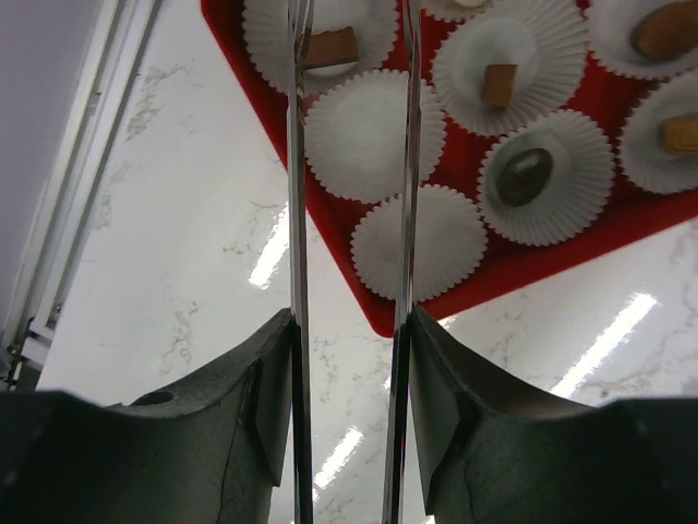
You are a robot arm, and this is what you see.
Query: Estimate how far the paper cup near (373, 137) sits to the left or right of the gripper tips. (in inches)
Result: 0.5 inches right
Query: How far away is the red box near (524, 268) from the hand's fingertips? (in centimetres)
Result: 13.3 centimetres
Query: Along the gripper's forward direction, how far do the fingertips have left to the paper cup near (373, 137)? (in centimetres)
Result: 12.8 centimetres
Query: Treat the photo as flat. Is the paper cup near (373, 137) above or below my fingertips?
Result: above
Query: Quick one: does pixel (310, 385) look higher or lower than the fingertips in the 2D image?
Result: lower
